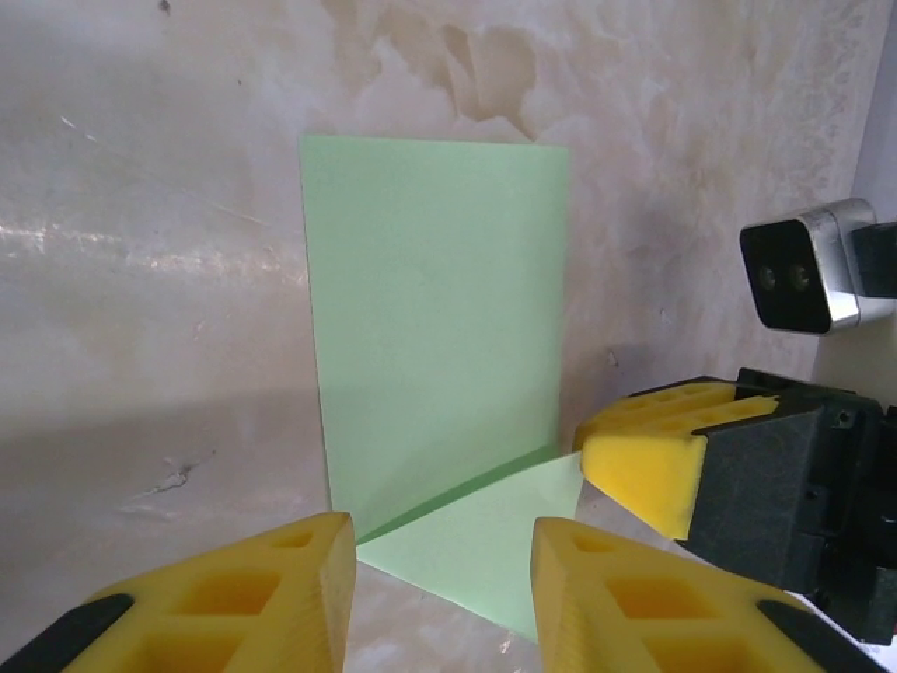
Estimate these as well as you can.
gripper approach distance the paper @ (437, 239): 0.074 meters.
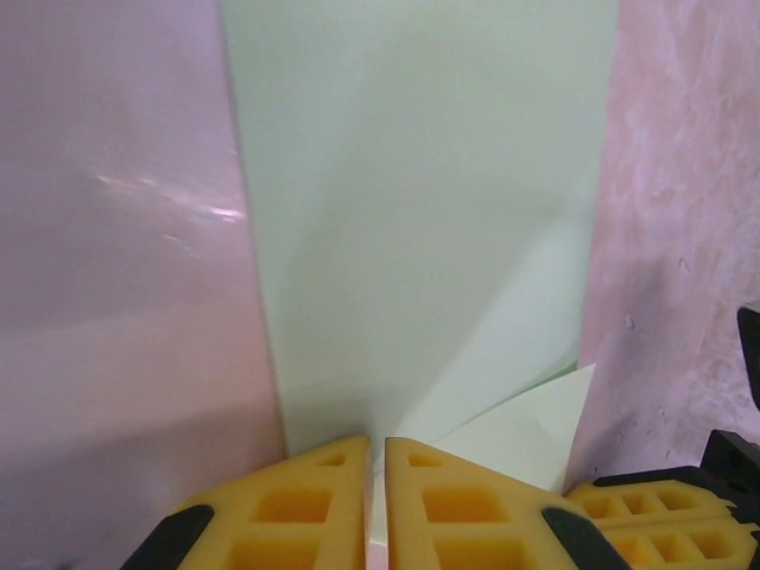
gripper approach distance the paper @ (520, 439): 0.035 meters.
